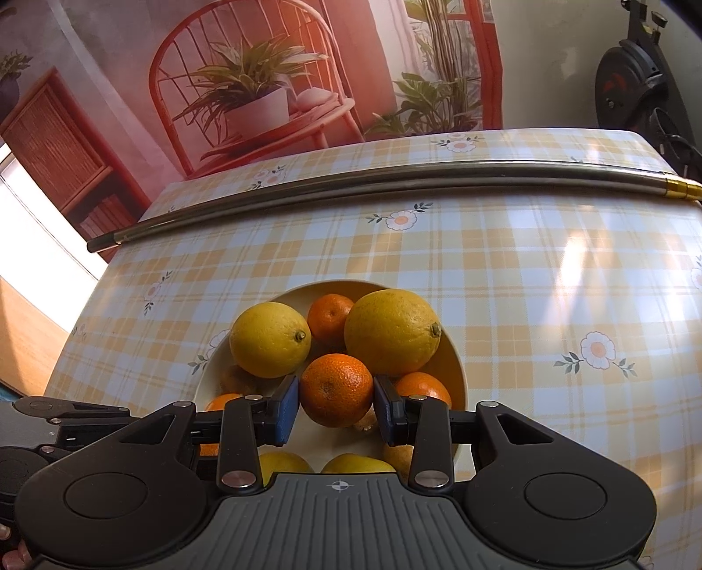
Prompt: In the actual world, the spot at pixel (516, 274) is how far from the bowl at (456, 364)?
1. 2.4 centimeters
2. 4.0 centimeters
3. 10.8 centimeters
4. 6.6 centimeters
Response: 3

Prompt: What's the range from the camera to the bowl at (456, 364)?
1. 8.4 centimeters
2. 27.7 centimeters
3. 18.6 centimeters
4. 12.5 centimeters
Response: 3

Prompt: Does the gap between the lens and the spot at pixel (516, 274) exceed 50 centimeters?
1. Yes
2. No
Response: 2

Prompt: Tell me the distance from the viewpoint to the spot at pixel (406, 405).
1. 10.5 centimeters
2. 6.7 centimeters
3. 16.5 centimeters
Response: 1

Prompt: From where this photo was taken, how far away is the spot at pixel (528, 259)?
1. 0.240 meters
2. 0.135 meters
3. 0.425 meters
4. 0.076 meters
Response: 1

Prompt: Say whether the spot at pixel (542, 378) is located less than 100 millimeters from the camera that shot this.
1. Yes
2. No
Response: 2

